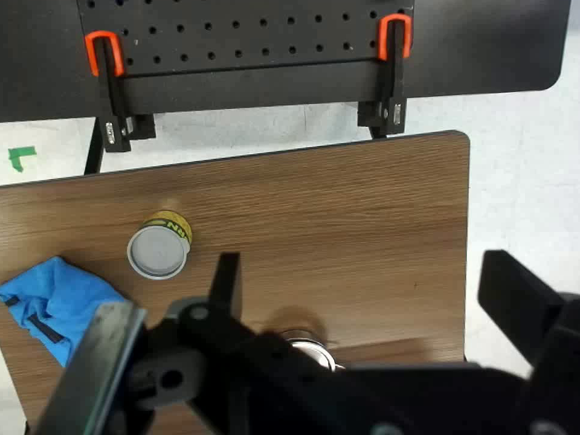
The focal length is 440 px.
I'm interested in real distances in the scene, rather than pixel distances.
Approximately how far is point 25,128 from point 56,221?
0.807 meters

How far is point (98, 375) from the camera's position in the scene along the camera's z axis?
89mm

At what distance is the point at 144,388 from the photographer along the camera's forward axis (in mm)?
109

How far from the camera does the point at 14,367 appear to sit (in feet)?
2.017

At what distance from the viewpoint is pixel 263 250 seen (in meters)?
0.570

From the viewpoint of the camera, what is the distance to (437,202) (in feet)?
1.847

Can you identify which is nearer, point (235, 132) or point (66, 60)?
point (66, 60)

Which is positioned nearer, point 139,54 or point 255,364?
point 255,364

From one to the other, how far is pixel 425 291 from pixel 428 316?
3.9cm

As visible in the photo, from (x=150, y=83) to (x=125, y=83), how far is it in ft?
0.080

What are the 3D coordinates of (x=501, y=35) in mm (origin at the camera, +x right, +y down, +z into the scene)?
(238, -204, 500)

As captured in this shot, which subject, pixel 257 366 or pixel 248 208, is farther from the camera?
pixel 248 208

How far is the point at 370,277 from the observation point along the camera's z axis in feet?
1.947

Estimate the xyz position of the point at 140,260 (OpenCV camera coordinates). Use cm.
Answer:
(-17.3, 5.0, 51.3)

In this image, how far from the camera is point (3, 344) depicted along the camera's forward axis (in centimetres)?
60.3

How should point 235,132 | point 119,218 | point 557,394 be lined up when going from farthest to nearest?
1. point 235,132
2. point 119,218
3. point 557,394

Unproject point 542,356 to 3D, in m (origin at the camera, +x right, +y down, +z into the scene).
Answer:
(0.051, 0.028, 0.090)

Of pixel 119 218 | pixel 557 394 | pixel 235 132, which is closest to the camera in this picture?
pixel 557 394

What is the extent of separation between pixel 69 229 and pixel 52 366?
8.28 inches

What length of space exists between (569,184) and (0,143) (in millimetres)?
1636

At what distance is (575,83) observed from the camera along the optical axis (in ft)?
4.094

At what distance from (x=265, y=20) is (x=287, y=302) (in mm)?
349

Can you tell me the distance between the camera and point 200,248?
0.565 m
